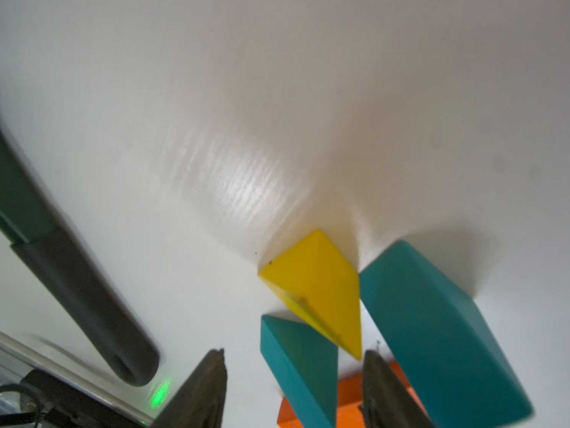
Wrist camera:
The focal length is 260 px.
distance camera to the spot at pixel (396, 301) (centimeters) = 9.7
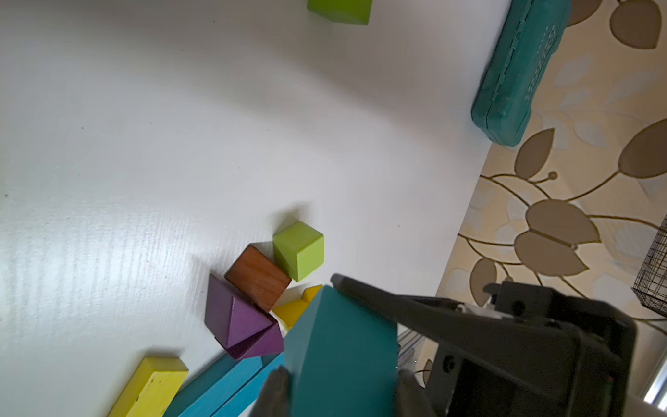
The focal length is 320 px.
distance camera to the spot at pixel (121, 402) (centimeters) = 20.4
